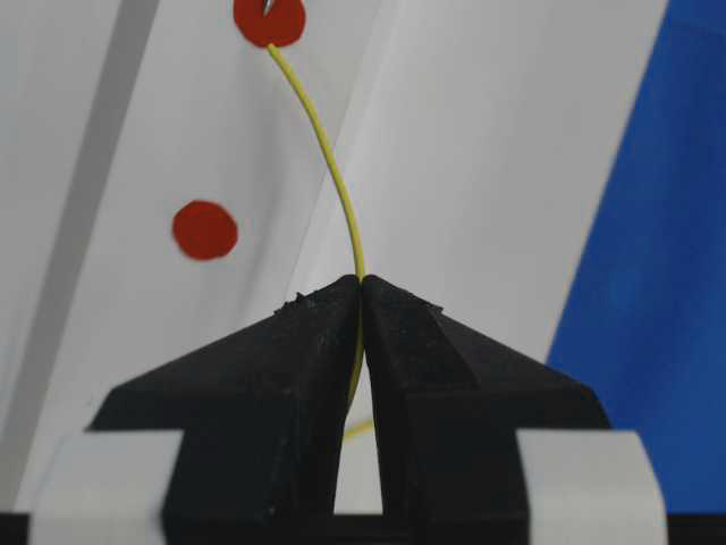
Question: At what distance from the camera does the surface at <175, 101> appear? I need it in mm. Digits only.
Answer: 183

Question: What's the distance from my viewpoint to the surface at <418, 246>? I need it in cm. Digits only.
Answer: 21.9

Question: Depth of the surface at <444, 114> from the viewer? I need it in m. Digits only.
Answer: 0.212

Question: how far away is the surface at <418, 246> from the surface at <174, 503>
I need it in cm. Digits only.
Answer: 16.2

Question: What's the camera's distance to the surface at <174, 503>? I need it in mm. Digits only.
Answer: 63

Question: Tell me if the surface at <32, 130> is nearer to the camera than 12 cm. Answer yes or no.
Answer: No.

